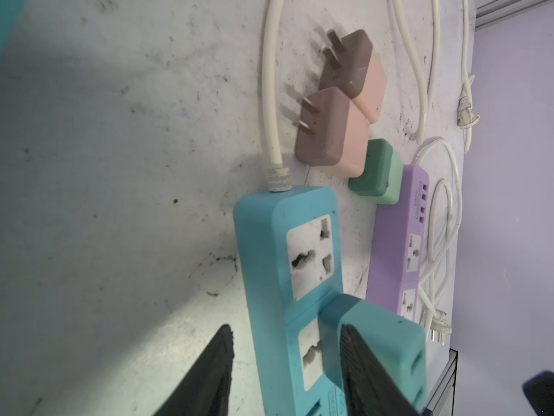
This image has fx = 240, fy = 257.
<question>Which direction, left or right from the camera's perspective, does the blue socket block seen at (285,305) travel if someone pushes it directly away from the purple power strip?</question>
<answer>left</answer>
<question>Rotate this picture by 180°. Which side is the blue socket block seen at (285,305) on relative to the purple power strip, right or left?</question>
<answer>right</answer>
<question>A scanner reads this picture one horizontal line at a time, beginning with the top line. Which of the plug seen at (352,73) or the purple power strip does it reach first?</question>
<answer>the plug</answer>
